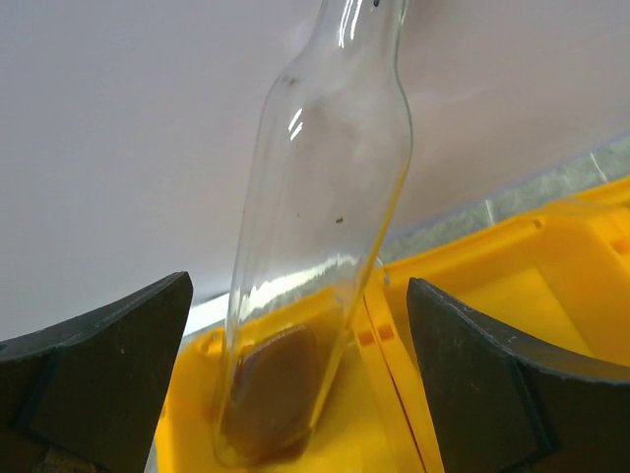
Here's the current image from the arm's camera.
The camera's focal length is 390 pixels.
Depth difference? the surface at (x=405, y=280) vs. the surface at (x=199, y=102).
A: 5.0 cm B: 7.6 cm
A
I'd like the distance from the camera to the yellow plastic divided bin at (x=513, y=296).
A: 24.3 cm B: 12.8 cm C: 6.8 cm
A
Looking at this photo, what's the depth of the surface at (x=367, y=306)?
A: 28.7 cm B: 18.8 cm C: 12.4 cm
B
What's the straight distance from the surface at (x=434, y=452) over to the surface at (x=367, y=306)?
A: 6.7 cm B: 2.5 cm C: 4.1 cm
A
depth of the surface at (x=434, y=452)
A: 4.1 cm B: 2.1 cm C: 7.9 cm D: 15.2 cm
D
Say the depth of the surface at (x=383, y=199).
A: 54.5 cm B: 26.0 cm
B
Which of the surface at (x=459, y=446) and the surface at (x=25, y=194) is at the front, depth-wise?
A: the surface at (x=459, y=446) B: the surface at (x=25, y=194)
A
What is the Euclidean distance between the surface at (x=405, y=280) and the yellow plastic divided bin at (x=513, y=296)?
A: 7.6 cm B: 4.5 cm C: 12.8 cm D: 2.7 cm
A
